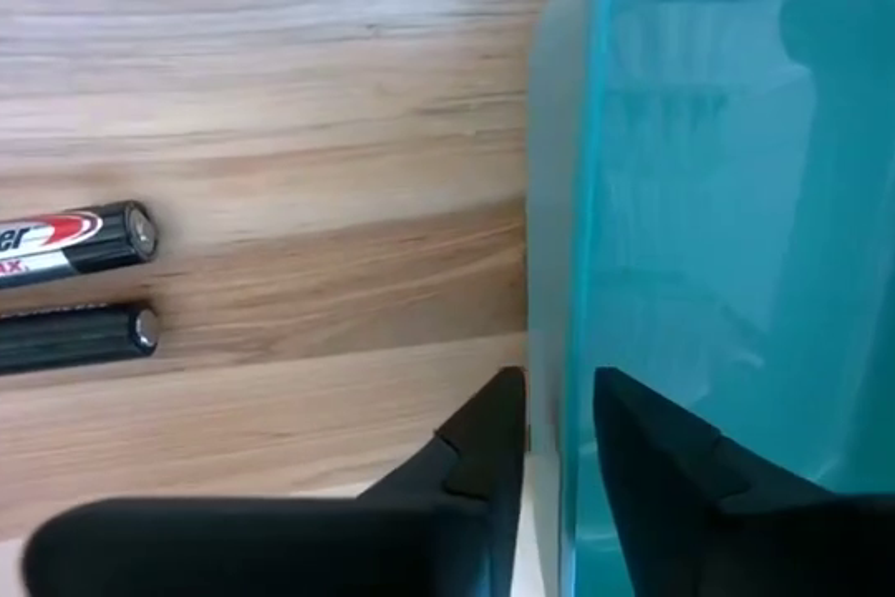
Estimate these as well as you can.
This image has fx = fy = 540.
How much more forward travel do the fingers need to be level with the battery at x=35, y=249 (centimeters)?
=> 1.5 cm.
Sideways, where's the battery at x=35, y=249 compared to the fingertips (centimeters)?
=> Left: 11.2 cm.
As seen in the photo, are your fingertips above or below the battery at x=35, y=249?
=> Below.
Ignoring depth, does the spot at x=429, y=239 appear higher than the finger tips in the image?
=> Yes.
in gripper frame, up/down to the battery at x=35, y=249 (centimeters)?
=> Up: 2.8 cm.
